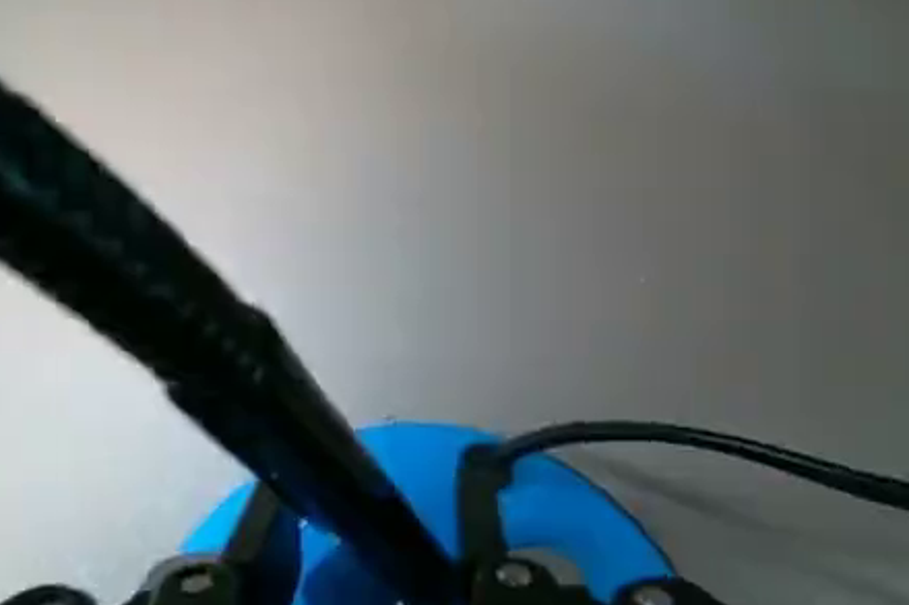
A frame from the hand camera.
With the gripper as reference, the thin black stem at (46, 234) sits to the left.
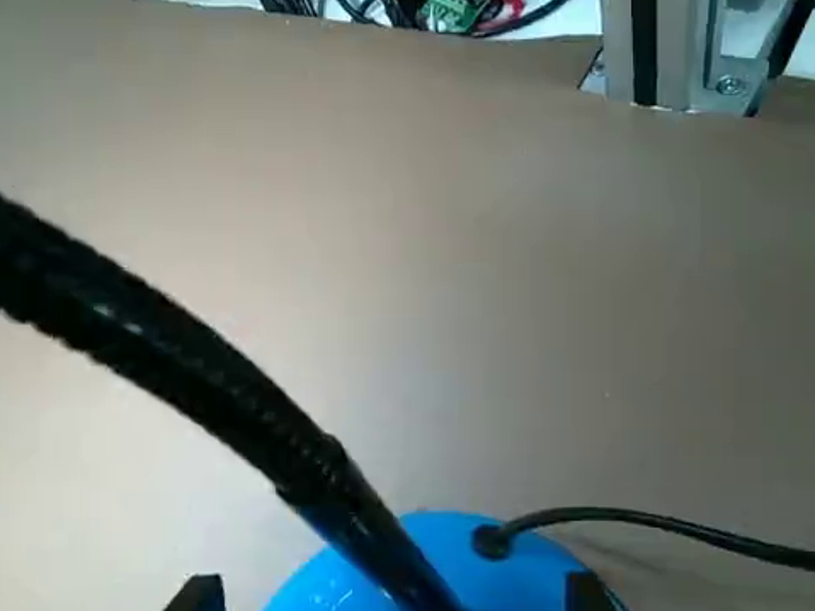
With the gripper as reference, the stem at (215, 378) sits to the left.
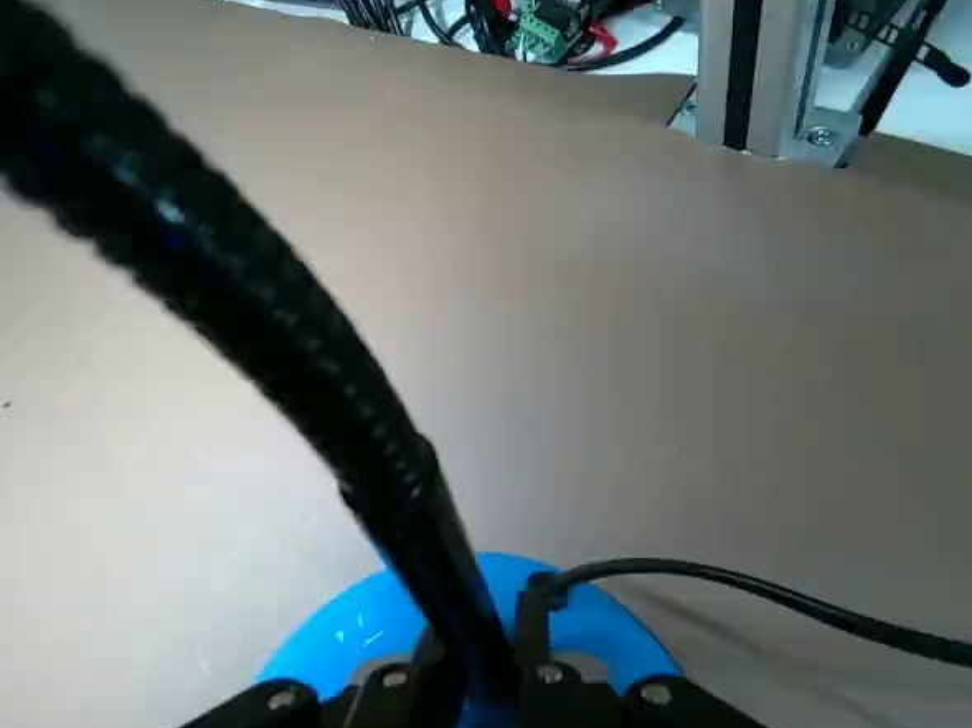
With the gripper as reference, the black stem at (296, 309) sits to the left.
